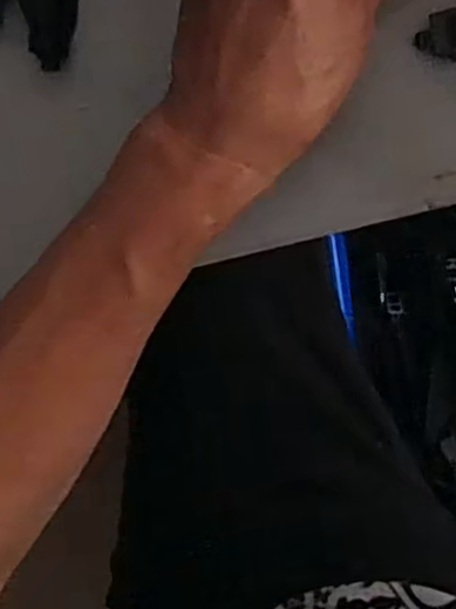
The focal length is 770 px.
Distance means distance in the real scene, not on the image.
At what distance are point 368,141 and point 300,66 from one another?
0.200 ft

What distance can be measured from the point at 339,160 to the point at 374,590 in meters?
0.235

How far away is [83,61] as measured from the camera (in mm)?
316

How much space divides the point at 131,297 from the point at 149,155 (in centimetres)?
4.9

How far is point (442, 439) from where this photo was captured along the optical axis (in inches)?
22.46

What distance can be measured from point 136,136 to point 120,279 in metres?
0.051

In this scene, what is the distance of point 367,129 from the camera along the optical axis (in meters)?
0.293

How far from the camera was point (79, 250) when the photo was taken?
0.917 feet

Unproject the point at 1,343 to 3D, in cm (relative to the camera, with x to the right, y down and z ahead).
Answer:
(-8.1, 1.4, 28.5)

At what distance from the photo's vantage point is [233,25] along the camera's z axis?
239mm

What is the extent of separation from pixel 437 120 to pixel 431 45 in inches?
1.10

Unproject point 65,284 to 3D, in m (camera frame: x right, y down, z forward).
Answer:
(-0.058, -0.007, 0.281)

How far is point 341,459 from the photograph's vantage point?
1.416ft

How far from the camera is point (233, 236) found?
0.307 meters

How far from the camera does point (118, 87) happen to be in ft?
1.039

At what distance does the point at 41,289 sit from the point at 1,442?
2.21 inches

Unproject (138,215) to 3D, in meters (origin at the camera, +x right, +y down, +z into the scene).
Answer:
(-0.030, -0.031, 0.267)

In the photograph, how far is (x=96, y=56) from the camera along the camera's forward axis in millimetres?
316
